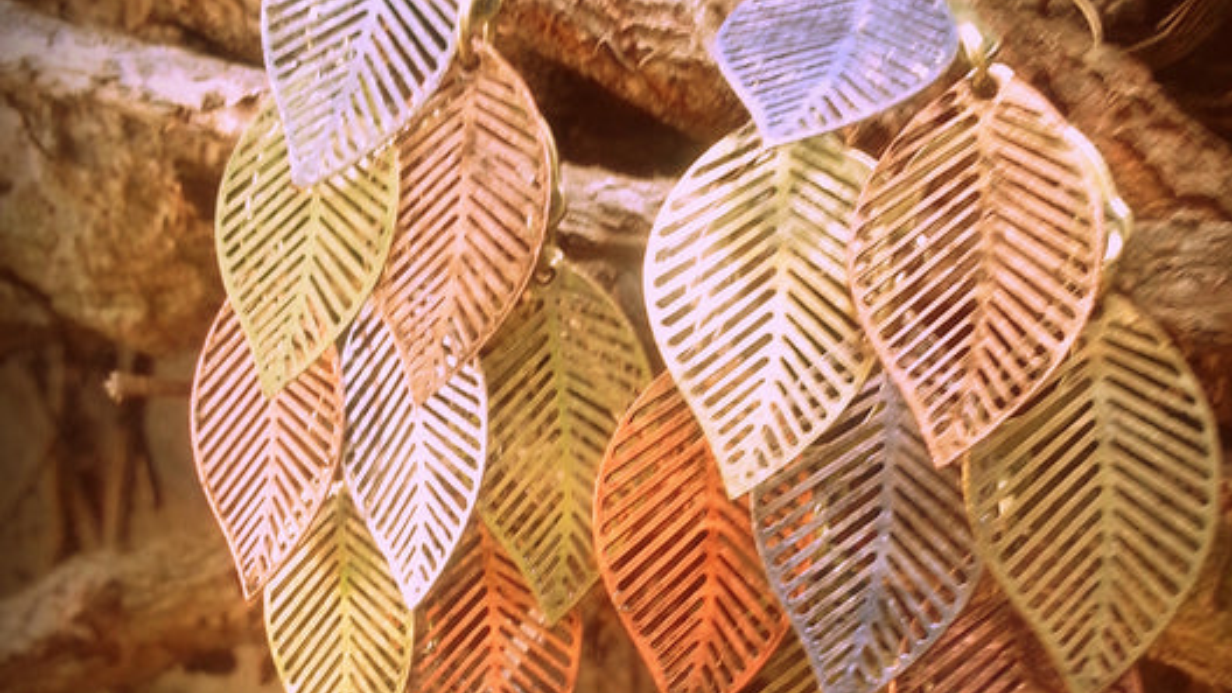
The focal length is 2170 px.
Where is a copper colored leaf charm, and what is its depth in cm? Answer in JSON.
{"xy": [981, 257], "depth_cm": 12.2}
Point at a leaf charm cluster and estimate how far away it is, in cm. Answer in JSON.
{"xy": [407, 388], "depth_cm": 13.5}
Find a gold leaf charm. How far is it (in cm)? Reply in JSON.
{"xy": [1100, 500], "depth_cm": 12.3}
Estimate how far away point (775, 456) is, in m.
0.123
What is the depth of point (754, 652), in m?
0.132
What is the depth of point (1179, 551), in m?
0.122
